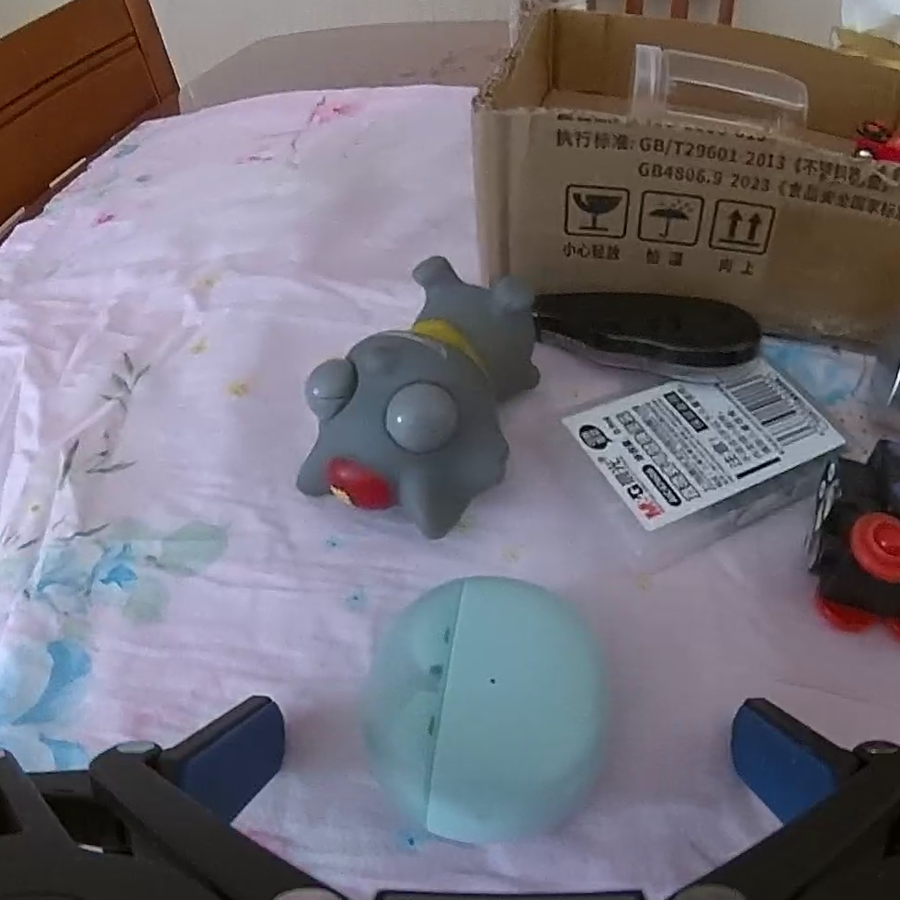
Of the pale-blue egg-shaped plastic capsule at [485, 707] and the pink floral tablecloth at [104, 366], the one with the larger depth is the pink floral tablecloth.
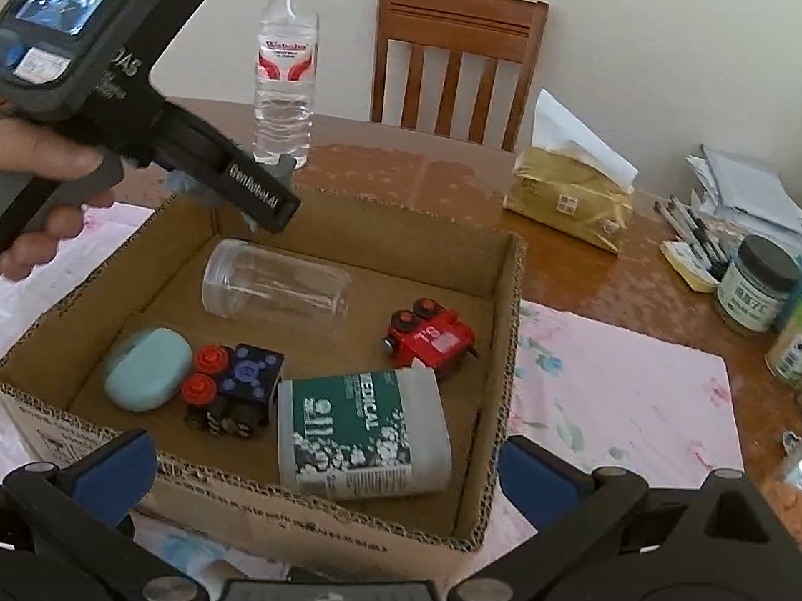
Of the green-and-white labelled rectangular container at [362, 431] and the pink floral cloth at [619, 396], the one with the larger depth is the pink floral cloth.
